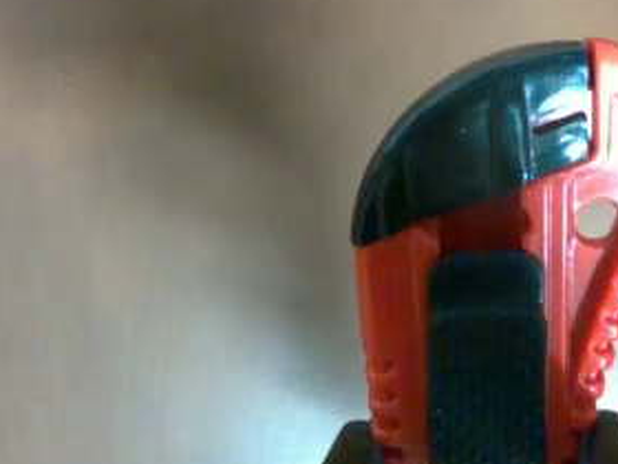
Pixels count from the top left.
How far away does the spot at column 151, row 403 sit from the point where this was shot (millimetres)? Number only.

227

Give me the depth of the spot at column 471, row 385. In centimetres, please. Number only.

8

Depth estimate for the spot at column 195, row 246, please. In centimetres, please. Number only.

23

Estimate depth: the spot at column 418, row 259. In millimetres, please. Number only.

76

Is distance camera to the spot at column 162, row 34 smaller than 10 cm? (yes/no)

No

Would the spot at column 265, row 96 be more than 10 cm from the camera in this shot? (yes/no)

Yes

